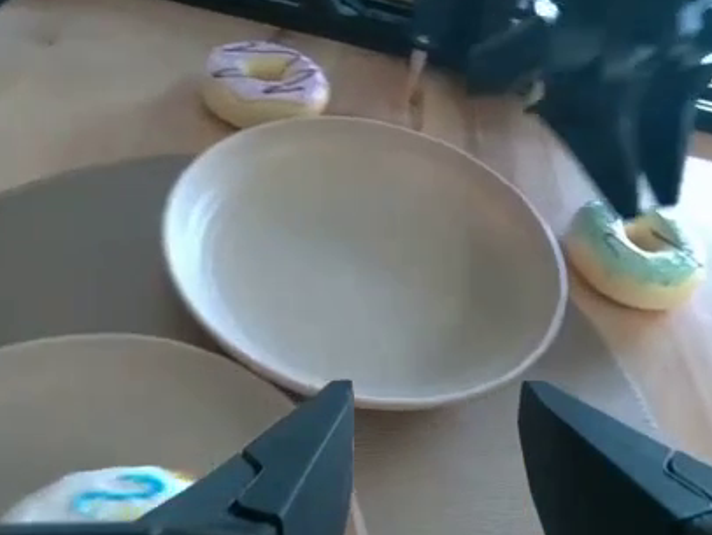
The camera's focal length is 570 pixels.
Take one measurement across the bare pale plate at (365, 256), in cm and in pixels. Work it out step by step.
Actual size ≈ 18.7 cm
Edge pixels: (165, 216), (563, 309)
Size in pixels = √((563 − 165)² + (309 − 216)²) = 409 px
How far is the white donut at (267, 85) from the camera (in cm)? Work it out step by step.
Actual size ≈ 7.8 cm
Edge pixels: (204, 91), (322, 71)
Size in pixels = √((322 − 204)² + (91 − 71)²) = 120 px
Distance from the camera = focal length × actual size ÷ size in pixels = 570 × 7.8 ÷ 120 = 37.0 cm
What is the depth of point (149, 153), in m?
0.329
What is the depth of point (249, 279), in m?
0.271
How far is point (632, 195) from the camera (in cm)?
28.9
